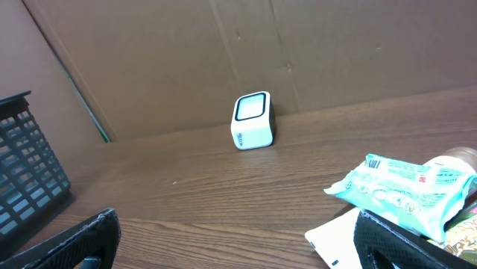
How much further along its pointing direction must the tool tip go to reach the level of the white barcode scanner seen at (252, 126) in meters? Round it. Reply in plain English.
Looks like 0.41 metres.

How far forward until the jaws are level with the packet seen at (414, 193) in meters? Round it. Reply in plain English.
Roughly 0.11 metres.

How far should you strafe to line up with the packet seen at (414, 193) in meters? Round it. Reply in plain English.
Looks like 0.17 metres right.

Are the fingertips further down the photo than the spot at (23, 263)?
No.

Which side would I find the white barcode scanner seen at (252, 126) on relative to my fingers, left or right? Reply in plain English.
Looks like right.

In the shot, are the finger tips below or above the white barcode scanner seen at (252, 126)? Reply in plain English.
The finger tips appear below the white barcode scanner seen at (252, 126) in the shot.

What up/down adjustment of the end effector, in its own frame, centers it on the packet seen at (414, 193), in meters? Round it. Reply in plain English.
You'd move 0.08 metres down.

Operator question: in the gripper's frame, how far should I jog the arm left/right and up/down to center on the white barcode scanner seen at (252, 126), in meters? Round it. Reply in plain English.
You'd move 0.03 metres right and 0.13 metres down.

